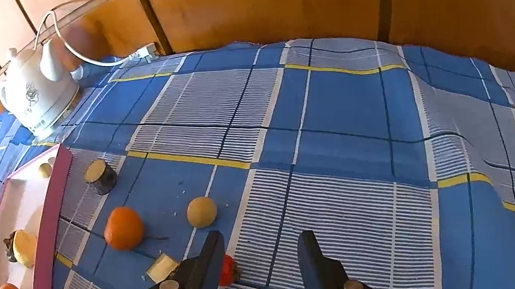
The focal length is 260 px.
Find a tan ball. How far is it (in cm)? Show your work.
Position in the image: (202, 211)
Endpoints: (202, 196), (202, 228)
Size in the image = 228 - 196 = 32 px
Actual size ≈ 2.7 cm
Depth = focal length * actual size / size in the image = 260 * 2.7 / 32 = 21.9 cm
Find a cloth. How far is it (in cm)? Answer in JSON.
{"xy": [391, 149], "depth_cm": 22.5}
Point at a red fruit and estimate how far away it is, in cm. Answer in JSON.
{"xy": [229, 270], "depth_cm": 17.5}
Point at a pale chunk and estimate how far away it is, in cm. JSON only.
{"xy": [161, 267], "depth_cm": 17.5}
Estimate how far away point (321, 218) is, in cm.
20.5
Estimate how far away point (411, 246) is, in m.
0.17
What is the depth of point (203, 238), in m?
0.21
